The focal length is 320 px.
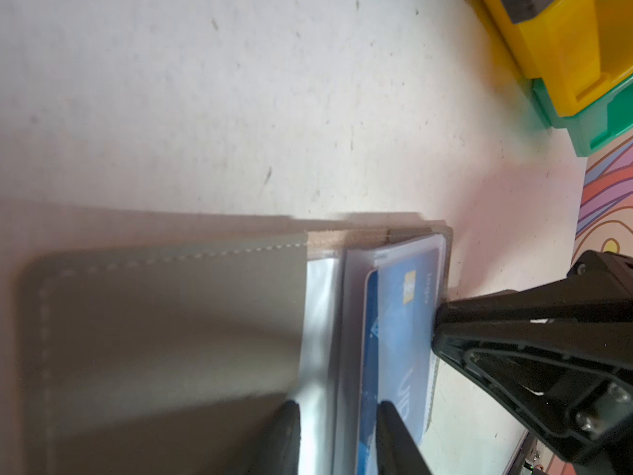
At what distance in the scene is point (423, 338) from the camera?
0.441 feet

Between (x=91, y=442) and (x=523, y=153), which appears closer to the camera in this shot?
(x=91, y=442)

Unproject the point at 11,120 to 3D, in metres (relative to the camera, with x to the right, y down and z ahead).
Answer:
(-0.043, -0.016, 0.049)

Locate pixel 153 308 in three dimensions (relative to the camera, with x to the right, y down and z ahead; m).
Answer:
(-0.033, 0.013, 0.067)

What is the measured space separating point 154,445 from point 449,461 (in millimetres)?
220

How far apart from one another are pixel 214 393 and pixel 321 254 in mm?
45

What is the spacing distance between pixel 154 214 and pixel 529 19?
0.478 ft

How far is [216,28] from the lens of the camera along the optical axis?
0.064m

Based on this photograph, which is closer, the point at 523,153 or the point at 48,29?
the point at 48,29

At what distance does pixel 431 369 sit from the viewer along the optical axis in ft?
0.496

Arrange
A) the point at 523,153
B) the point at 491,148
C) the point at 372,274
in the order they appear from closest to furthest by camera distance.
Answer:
1. the point at 372,274
2. the point at 491,148
3. the point at 523,153

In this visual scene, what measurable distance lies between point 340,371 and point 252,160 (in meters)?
0.071

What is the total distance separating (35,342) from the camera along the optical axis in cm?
5.6

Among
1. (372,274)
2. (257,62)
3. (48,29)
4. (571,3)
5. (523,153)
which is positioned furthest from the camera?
(523,153)

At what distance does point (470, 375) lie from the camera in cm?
14.2

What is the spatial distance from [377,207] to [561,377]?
11.5 cm

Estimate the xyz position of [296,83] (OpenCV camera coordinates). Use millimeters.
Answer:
(-5, -35, 79)

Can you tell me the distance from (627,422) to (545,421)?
2.8cm

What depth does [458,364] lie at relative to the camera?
0.142 meters

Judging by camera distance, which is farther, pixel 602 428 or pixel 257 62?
pixel 602 428

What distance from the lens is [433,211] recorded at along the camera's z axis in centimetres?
14.4

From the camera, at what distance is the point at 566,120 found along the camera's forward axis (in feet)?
0.696

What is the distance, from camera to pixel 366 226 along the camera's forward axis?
0.111 m
